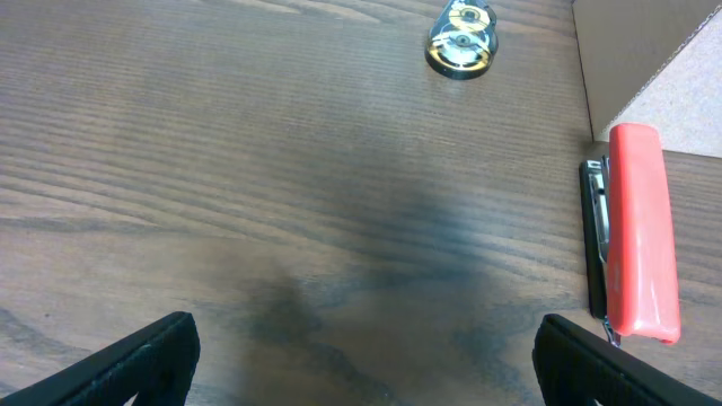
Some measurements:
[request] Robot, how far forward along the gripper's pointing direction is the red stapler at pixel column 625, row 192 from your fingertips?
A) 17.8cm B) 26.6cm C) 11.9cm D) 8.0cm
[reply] D) 8.0cm
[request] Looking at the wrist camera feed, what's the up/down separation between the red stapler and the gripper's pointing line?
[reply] Up by 0.4cm.
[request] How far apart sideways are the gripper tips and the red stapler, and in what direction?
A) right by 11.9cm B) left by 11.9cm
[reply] A) right by 11.9cm
